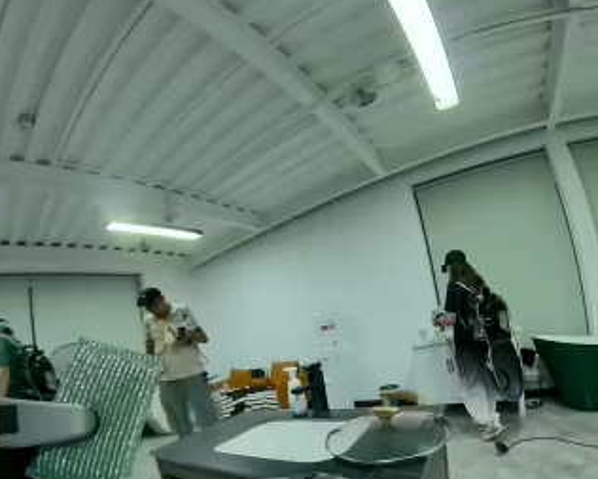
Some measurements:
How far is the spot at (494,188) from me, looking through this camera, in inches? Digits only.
114.1
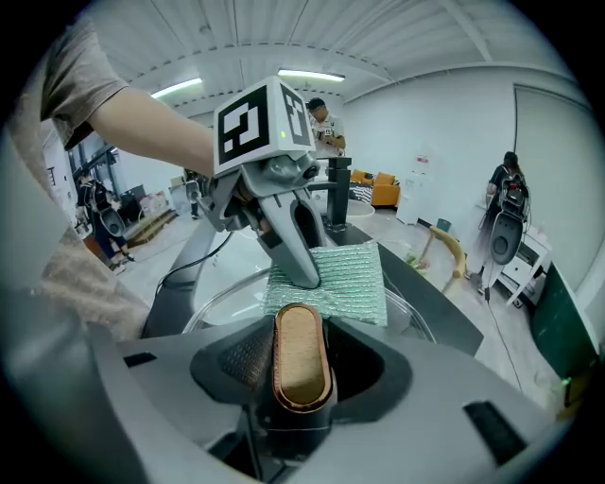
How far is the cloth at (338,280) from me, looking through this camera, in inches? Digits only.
5.4
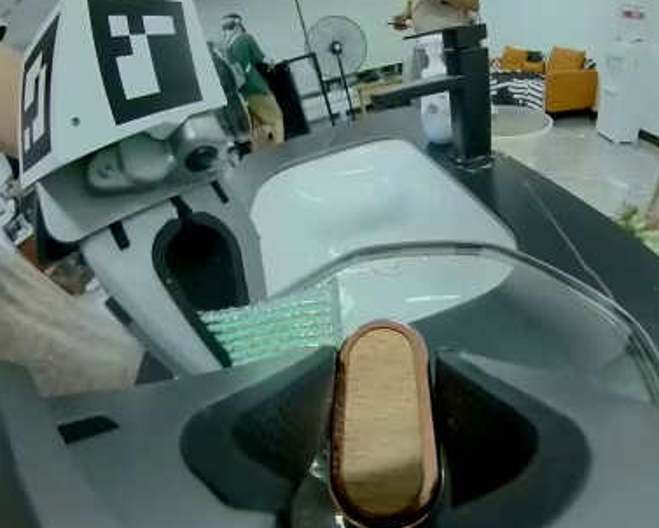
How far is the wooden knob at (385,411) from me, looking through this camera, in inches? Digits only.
3.4
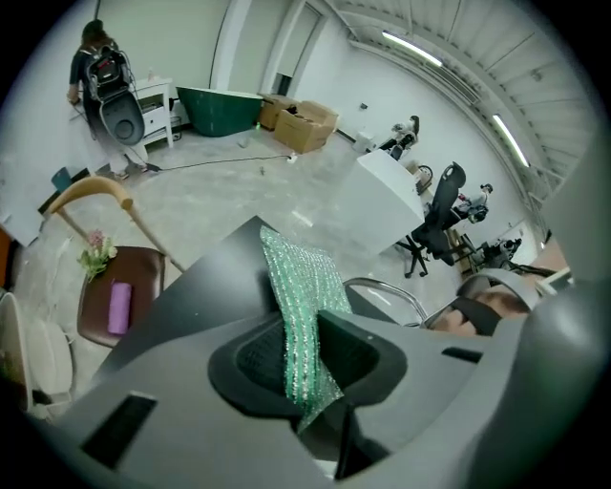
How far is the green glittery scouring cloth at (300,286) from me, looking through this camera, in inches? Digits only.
3.8
